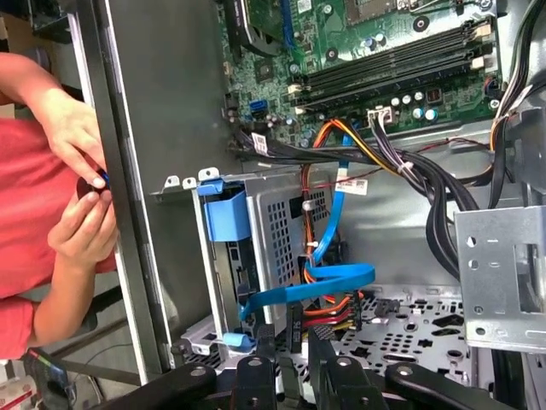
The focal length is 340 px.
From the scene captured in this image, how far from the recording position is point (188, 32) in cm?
31.7

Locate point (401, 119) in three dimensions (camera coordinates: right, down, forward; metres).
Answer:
(0.109, -0.075, 0.282)

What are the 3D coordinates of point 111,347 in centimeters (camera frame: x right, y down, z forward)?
(-65.3, 56.5, 137.3)

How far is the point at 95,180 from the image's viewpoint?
1.494ft

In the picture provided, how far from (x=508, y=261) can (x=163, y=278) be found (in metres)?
0.224

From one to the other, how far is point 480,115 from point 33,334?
78.5 centimetres

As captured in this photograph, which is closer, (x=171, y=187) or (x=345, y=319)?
(x=345, y=319)

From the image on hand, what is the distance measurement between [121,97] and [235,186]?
102mm

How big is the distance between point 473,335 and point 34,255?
2.327ft

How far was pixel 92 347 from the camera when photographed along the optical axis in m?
1.267

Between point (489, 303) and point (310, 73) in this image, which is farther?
point (310, 73)

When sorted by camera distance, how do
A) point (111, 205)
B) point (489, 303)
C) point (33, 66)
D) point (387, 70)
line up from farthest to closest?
point (33, 66) > point (111, 205) > point (387, 70) > point (489, 303)

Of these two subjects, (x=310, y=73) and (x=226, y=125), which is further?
(x=226, y=125)

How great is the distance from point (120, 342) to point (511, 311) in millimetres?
1562

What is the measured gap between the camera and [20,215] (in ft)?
1.964

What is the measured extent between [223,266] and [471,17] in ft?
0.842

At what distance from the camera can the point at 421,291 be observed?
31.3 centimetres

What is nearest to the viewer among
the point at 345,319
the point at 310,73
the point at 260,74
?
the point at 345,319

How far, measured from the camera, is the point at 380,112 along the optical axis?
26.7 centimetres

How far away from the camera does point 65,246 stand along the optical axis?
47.5cm

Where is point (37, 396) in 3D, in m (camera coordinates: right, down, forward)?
(-0.695, 0.558, 0.996)

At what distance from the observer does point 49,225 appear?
2.082 ft

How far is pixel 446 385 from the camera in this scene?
3.94 inches
